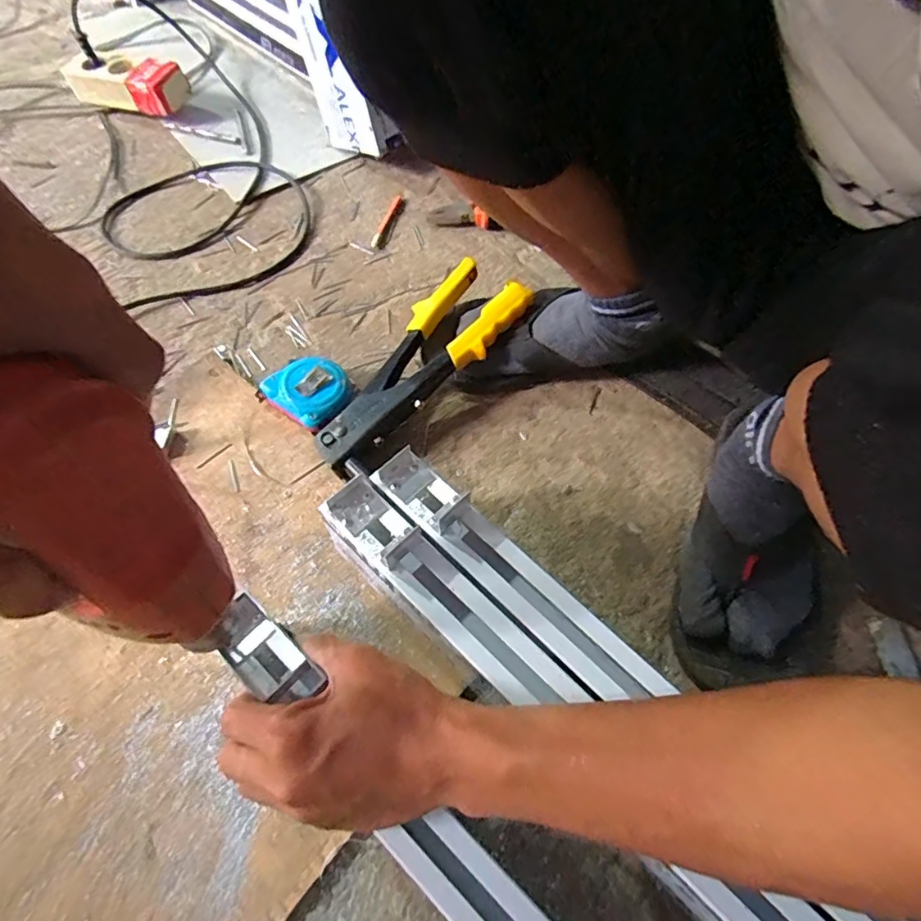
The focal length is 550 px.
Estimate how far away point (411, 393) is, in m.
0.51
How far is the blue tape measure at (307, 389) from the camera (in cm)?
52.3
